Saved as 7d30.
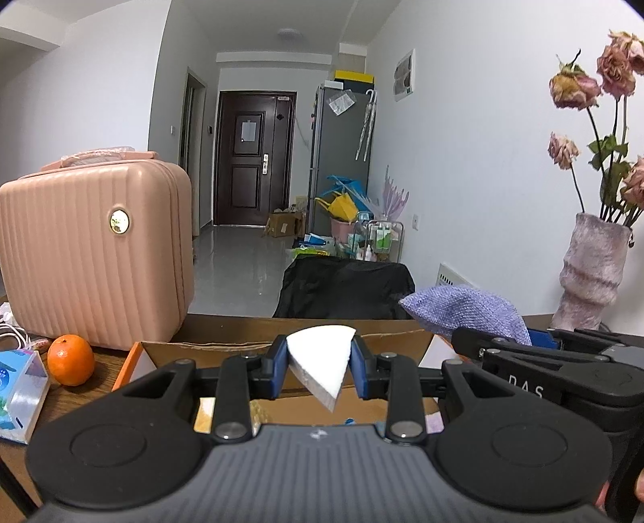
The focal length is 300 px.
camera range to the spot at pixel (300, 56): 11 feet
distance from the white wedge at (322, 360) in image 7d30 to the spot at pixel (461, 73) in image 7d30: 5 feet
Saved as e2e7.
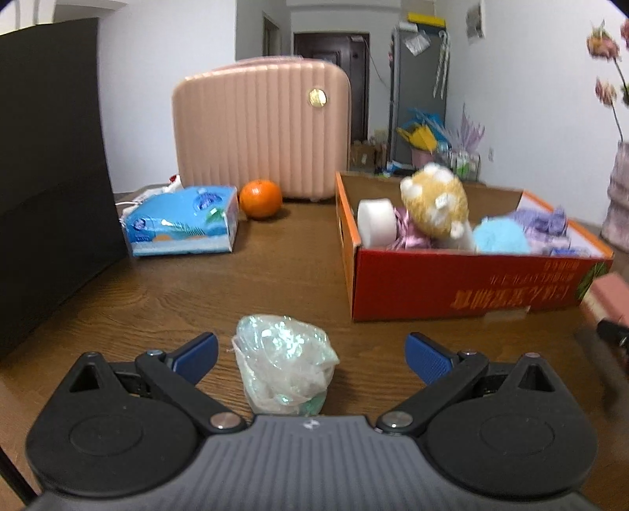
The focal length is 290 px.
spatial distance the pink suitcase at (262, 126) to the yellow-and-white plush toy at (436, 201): 1 foot
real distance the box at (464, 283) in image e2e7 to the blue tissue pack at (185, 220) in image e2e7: 1 foot
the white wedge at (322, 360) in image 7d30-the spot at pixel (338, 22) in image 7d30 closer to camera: the white wedge at (322, 360) in image 7d30
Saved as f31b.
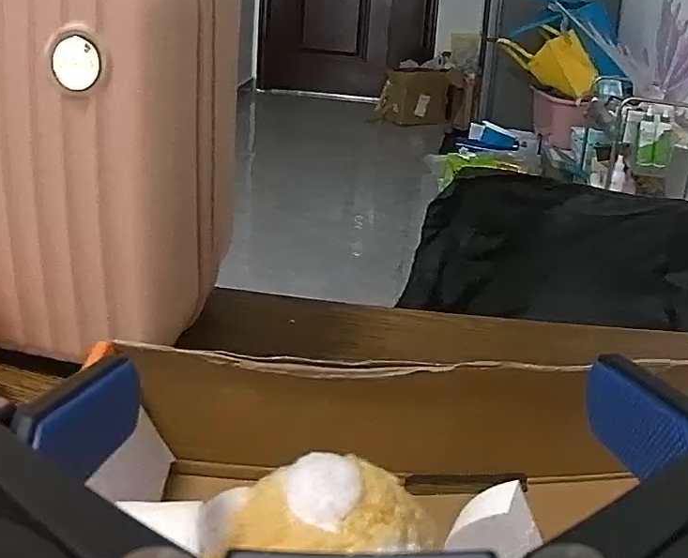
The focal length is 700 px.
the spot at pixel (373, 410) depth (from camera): 1 foot
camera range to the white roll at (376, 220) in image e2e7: 1 foot
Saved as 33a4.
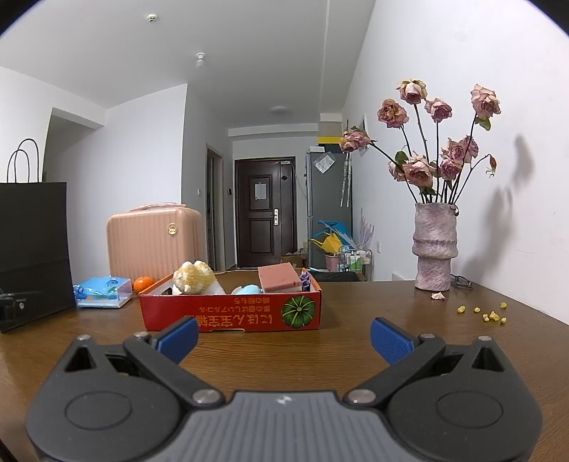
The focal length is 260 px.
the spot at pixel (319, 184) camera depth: 10 feet
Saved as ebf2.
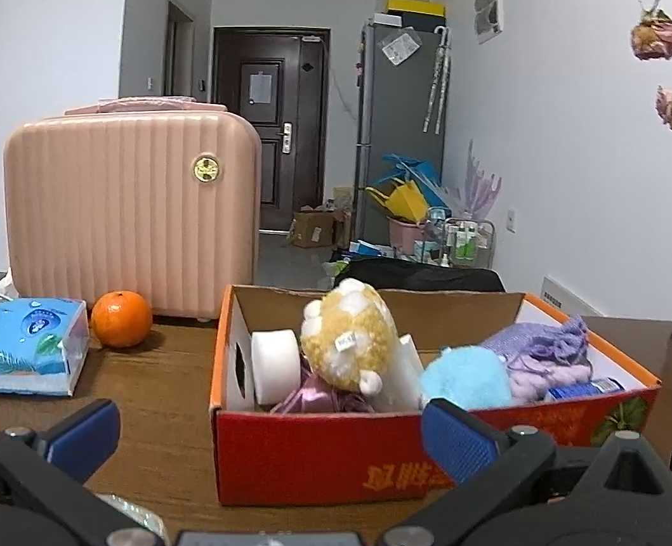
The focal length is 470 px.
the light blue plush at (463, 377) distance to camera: 1 foot
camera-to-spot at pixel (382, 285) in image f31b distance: 8 feet
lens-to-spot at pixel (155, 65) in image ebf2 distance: 10 feet
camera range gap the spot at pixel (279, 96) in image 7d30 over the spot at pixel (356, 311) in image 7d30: 9 feet
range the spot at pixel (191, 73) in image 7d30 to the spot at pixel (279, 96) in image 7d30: 5 feet
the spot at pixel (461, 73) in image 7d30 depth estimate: 4 feet
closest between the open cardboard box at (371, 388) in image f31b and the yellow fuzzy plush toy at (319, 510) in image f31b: the yellow fuzzy plush toy
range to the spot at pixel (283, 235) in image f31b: 9 feet
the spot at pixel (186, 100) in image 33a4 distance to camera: 9 feet
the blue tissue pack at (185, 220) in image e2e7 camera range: 1 foot
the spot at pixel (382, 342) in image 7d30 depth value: 1 foot
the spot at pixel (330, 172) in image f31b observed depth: 11 feet
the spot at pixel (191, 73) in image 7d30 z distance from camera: 9 feet
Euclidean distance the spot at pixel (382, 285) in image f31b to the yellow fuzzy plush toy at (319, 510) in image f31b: 7 feet
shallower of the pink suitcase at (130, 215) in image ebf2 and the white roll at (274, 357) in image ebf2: the white roll
